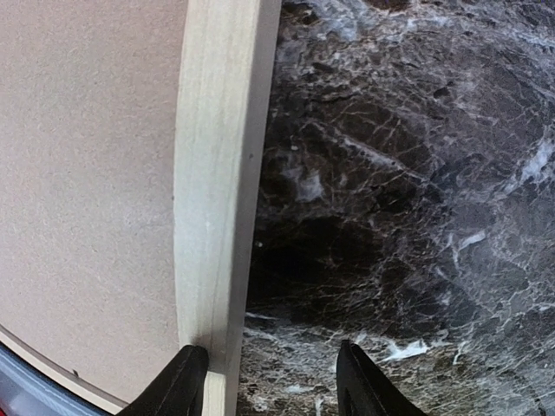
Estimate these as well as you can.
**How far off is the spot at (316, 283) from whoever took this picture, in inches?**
4.1

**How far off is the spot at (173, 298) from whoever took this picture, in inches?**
3.9

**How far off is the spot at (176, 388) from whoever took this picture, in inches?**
2.7

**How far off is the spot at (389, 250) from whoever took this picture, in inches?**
3.7

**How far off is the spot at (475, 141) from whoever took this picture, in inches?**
3.0

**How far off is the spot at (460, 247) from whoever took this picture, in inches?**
3.5

